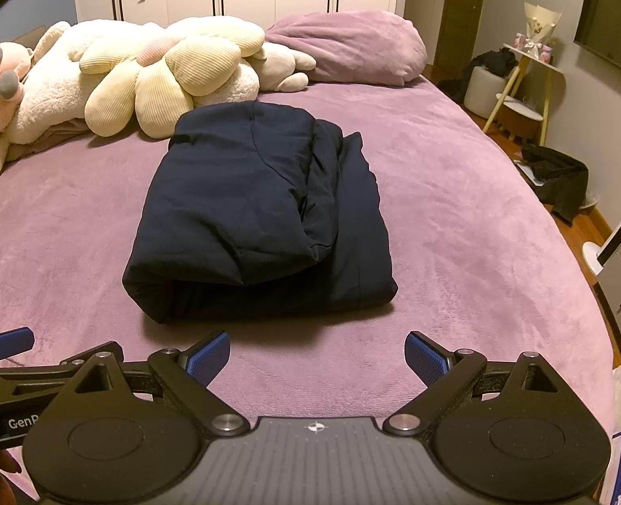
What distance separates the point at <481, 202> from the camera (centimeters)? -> Close to 37.4 cm.
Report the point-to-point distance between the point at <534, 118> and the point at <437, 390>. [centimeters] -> I get 224.5 cm.
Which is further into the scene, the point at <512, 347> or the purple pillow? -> The purple pillow is more distant.
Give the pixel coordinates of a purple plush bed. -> <453, 201>
